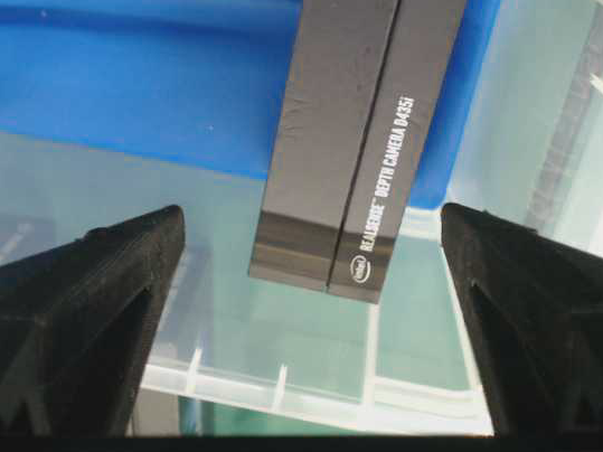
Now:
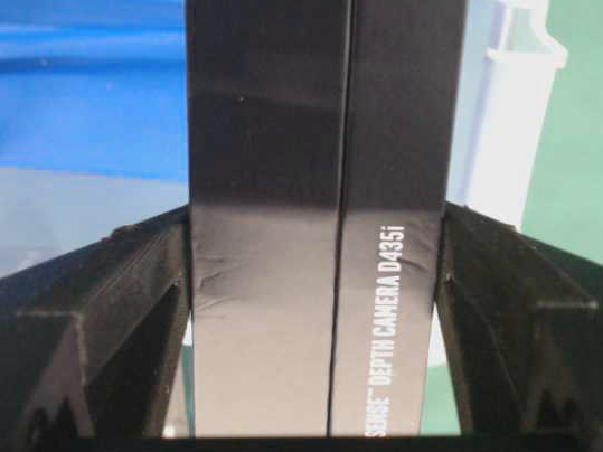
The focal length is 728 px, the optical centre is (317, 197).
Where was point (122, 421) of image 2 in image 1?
on the gripper
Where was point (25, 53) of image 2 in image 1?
[24, 3]
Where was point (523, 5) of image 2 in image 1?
out of view
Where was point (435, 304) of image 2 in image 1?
moved
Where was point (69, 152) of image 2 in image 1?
[71, 122]
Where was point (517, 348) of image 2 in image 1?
on the gripper
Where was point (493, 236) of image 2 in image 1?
on the gripper
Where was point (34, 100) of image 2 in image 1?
[33, 58]
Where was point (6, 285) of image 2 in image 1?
on the gripper
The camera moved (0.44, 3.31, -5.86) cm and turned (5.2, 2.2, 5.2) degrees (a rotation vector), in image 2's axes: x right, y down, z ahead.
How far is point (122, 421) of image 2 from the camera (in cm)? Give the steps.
Match in image 1: it moves with the camera, so can't triangulate
Depth by eye ≈ 11.8 cm
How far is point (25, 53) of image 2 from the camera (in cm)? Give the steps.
Match in image 1: (24, 3)
Lens distortion: small
Corrected for the turn = (24, 3) rotated by (-5.2, -2.2, -5.2) degrees = (-17, 98)
Shift in y = 98 - 53 = 45 px
Pixels from centre = 98 - 197 = -99 px
Depth = (focal length * move down - pixels from centre * move ahead) / shift = (728 * 3.31 - (-99) * (-5.86)) / 45 = (2409.68 - 580.14) / 45 = 1829.54 / 45 = 40.7 cm
